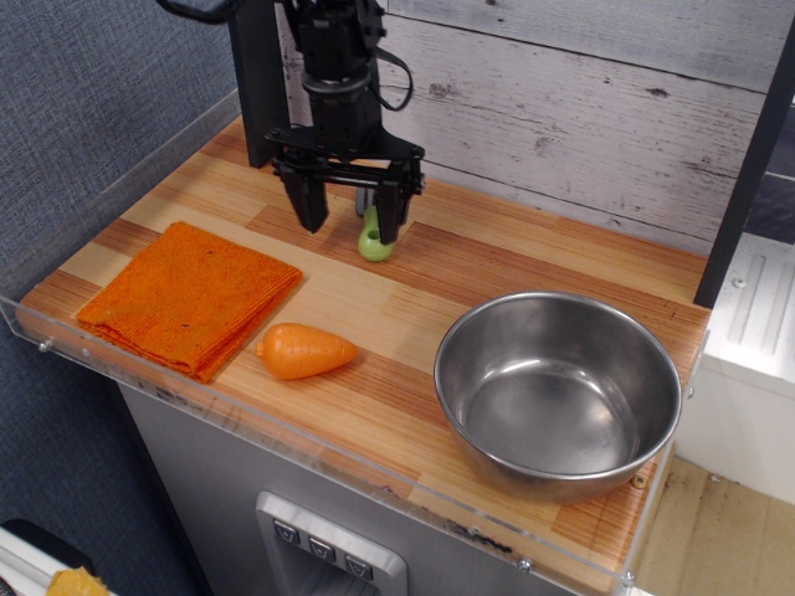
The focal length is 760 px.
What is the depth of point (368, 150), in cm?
45.7
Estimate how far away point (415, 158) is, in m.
0.450
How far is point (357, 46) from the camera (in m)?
0.422
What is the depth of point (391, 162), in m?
0.467
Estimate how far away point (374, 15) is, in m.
0.421
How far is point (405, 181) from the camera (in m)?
0.464
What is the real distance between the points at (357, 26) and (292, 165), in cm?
9.9
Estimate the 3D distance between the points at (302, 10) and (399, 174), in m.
0.108
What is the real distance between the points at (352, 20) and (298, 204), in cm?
12.8
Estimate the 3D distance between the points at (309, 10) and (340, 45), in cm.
3.0
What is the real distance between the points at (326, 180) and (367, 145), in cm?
3.9
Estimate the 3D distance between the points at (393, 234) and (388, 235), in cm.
0.3
